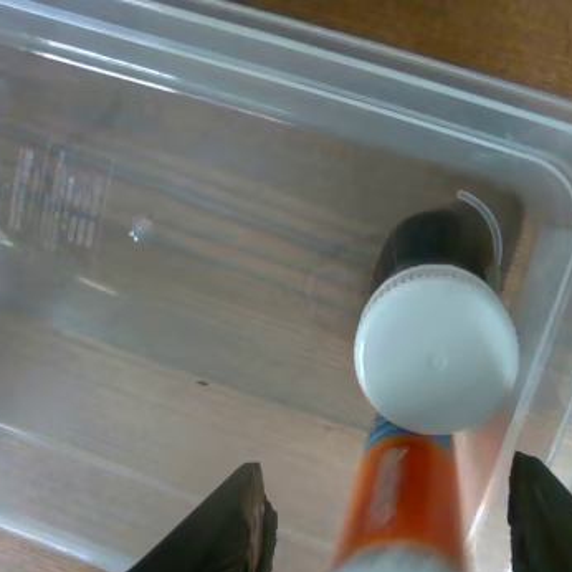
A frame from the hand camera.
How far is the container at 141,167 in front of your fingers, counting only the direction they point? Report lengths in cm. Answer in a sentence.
In the pointing direction, the distance still to close between the jaws and the container at 141,167 is 15.0 centimeters.
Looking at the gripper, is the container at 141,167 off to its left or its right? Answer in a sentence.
Relative to my fingers, the container at 141,167 is on my left.
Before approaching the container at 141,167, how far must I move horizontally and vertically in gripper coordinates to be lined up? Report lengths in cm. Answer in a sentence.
The gripper should go 9.3 centimeters to the left and 2.8 centimeters up.
